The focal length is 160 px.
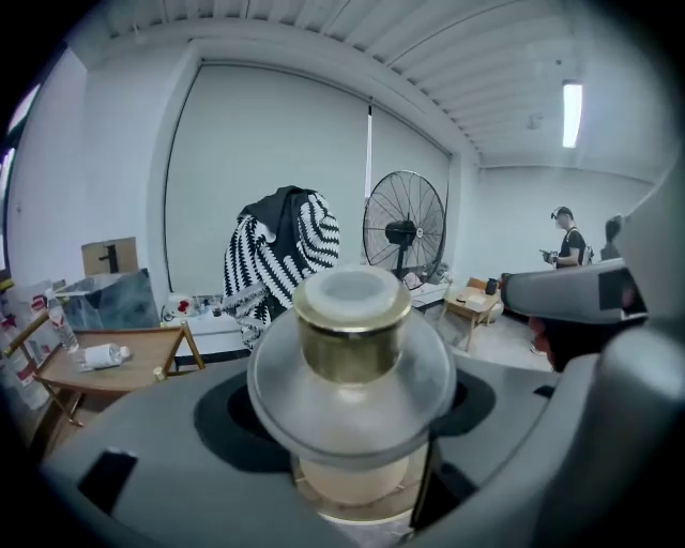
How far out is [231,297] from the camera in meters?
0.643

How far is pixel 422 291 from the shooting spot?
2027 mm

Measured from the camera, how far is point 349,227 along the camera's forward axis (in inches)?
58.61

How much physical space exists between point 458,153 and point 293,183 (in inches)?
104.17

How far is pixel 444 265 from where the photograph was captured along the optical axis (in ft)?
7.326

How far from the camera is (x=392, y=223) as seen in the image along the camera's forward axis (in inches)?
39.39

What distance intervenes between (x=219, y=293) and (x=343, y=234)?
115.9 centimetres

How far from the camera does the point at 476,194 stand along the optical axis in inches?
89.65

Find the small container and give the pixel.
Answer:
[352, 365]

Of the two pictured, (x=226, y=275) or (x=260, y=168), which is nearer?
(x=226, y=275)

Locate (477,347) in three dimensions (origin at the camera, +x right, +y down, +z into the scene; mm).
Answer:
(1402, 770, 1300)

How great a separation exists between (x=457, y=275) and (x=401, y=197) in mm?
2196

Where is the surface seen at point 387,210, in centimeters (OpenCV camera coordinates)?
(29.0, -40.4, 97.5)

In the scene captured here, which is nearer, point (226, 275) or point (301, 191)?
point (226, 275)

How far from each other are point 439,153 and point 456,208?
884mm

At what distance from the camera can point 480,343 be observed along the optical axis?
136.0 cm

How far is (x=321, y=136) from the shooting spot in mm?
1148

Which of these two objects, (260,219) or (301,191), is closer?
(260,219)
